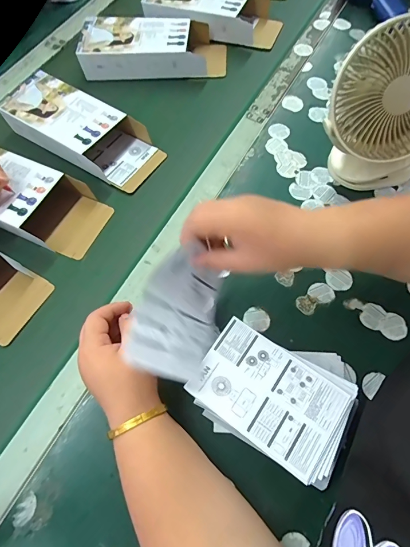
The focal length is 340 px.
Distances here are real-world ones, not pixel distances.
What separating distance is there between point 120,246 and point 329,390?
32.0 centimetres

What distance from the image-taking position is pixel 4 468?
1.148 feet

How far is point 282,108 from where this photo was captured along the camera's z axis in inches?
21.63

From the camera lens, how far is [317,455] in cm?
31.9

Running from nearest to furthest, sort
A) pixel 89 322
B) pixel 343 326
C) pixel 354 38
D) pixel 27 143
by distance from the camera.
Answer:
pixel 89 322 < pixel 343 326 < pixel 27 143 < pixel 354 38

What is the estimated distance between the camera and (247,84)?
0.582 meters

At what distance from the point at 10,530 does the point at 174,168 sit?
47.9cm

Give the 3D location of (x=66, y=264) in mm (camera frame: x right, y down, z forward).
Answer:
(-187, -12, 456)

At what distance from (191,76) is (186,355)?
47.8 cm

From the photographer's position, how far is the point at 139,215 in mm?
493

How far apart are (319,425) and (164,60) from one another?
0.574m

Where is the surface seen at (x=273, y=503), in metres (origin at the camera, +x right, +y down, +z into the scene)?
(0.069, 0.232, 0.344)

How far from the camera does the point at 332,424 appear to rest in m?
0.329

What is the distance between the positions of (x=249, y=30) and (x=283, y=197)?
319mm

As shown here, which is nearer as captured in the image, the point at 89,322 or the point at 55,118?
the point at 89,322

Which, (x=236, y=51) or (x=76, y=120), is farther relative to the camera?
(x=236, y=51)

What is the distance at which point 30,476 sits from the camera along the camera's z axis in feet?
1.137

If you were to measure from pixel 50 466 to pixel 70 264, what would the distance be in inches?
9.34

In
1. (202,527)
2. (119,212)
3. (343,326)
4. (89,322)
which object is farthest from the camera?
(119,212)

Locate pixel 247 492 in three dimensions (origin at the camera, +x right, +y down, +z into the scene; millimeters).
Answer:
(44, 224, 348)

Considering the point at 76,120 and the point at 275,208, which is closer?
the point at 275,208

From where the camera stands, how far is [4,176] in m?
0.412

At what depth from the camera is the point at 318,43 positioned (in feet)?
1.979
